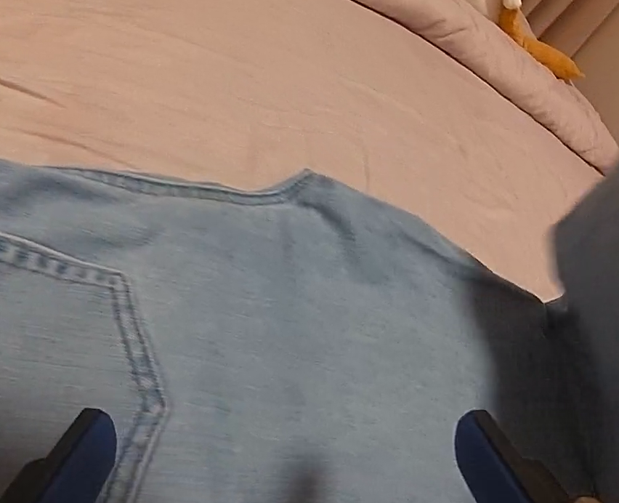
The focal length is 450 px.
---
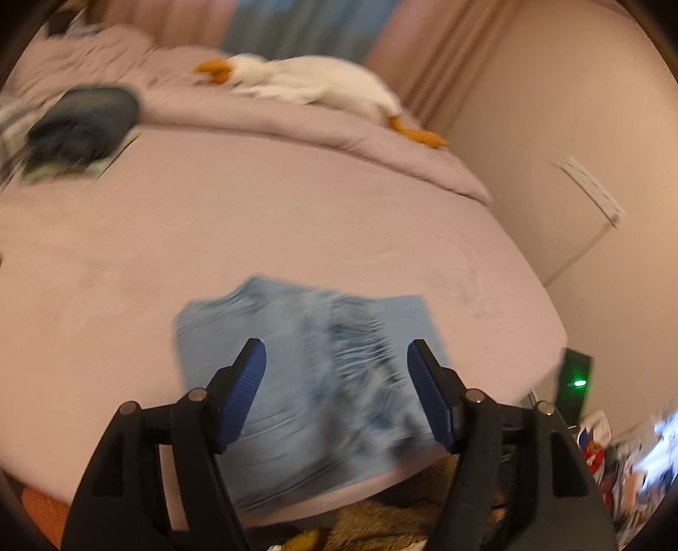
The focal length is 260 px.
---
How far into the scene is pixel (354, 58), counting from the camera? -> I'd estimate 103.5 centimetres.
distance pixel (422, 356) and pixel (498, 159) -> Best guess: 157.3 centimetres.
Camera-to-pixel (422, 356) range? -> Maybe 9.7 centimetres.
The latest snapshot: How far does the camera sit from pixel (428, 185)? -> 76.0 centimetres from the camera.
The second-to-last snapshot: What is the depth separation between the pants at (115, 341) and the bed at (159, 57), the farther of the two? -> by 12.8 centimetres
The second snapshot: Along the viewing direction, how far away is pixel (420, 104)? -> About 132.1 centimetres from the camera.
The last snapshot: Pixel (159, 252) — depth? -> Somewhere near 24.7 centimetres.
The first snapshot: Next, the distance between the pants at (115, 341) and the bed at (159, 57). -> Looks like 21.1 centimetres.
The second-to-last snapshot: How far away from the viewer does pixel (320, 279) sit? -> It's roughly 22.0 centimetres from the lens.
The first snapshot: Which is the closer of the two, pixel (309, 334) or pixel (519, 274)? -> Closer: pixel (309, 334)
